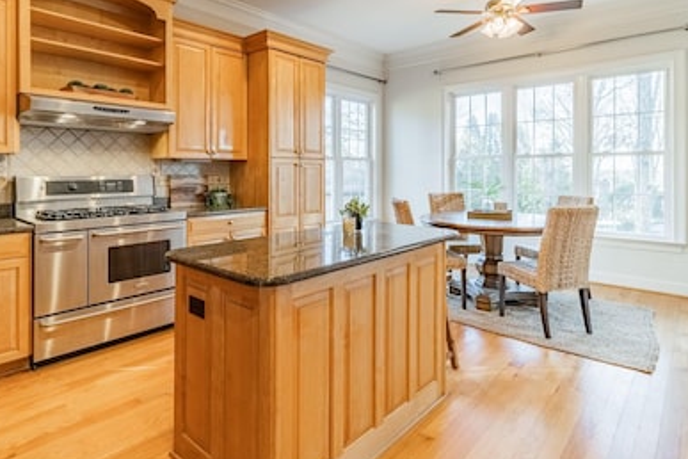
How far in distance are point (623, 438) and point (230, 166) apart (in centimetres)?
363

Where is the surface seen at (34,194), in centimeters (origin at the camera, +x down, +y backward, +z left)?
(-25, -296, 218)

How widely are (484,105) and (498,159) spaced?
2.35 feet

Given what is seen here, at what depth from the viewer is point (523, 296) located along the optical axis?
14.2 feet

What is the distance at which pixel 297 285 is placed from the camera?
1586 millimetres

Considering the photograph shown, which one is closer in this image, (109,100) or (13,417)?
(13,417)

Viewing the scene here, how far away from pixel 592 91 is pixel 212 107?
404 cm

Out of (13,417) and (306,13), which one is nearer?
(13,417)

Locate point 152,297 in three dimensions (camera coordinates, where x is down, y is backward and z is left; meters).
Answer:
(0.49, -3.25, 1.42)

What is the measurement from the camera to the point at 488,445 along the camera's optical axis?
86.1 inches

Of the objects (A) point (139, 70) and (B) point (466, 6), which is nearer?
(A) point (139, 70)

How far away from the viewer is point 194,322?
180 cm

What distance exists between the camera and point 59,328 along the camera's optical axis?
278 cm

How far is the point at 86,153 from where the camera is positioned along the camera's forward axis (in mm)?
3292

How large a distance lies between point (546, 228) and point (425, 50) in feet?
11.6

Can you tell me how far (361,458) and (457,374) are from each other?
110 cm

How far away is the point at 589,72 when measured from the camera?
4756 millimetres

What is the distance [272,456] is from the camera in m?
1.57

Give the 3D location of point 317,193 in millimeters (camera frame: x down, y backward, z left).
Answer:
(-410, -4659, 298)

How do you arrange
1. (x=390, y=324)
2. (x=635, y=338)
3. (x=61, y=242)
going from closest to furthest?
(x=390, y=324), (x=61, y=242), (x=635, y=338)

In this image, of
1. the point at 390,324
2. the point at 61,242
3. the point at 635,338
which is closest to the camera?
the point at 390,324

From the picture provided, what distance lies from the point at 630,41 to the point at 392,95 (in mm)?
2877

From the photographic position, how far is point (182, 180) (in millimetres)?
4015
